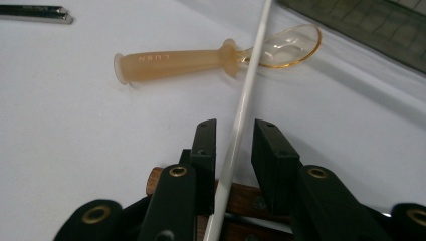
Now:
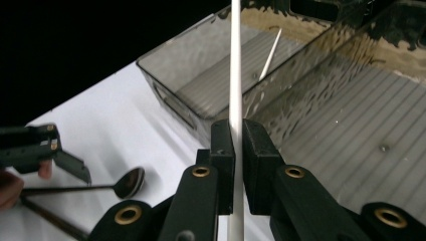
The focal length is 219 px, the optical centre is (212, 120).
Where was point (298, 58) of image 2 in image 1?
out of view
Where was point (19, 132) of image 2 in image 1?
out of view
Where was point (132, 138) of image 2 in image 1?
out of view
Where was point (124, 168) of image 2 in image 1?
out of view
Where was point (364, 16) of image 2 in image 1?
out of view
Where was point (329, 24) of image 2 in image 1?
out of view
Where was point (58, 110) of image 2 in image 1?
out of view
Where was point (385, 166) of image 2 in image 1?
out of view
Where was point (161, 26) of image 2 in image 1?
out of view
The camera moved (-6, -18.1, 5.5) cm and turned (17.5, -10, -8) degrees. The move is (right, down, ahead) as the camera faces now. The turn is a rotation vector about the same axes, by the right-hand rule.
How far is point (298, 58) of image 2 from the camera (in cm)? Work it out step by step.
Match in image 1: out of view, so can't triangulate
Depth by eye ≈ 22.1 cm
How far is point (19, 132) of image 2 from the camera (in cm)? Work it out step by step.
Match in image 1: out of view, so can't triangulate
Depth by eye ≈ 20.7 cm
